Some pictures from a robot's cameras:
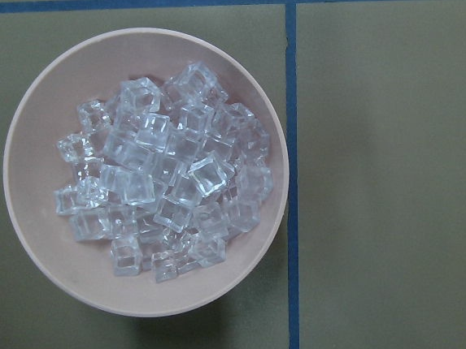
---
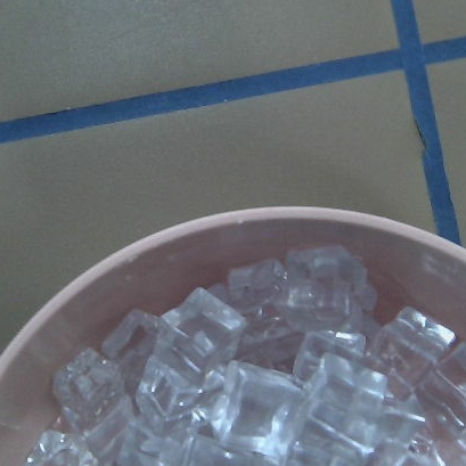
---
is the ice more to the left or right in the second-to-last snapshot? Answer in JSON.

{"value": "left"}

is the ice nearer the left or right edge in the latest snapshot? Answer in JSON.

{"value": "right"}

